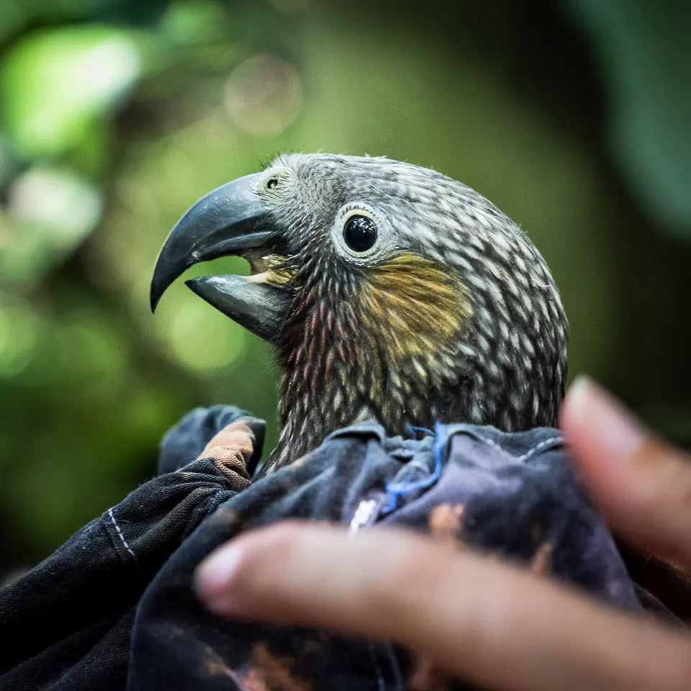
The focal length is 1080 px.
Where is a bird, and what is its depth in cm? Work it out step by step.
Pixel: (378, 297)
Opposite edges: (182, 219), (565, 369)
Size in pixels = √((565 - 182)² + (369 - 219)²) = 411 px
Real size ≈ 11.1 cm
Distance = focal length × real size / size in pixels = 1080 × 11.1 / 411 = 29.2 cm
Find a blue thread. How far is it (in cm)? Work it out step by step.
Pixel: (424, 481)
Opposite edges: (387, 512), (448, 425)
Size in pixels = √((448 - 387)² + (512 - 425)²) = 106 px
Real size ≈ 2.3 cm
Distance = focal length × real size / size in pixels = 1080 × 2.3 / 106 = 23.4 cm
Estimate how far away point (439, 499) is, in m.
0.230
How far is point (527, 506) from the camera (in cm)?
22.8
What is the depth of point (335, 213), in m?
0.294
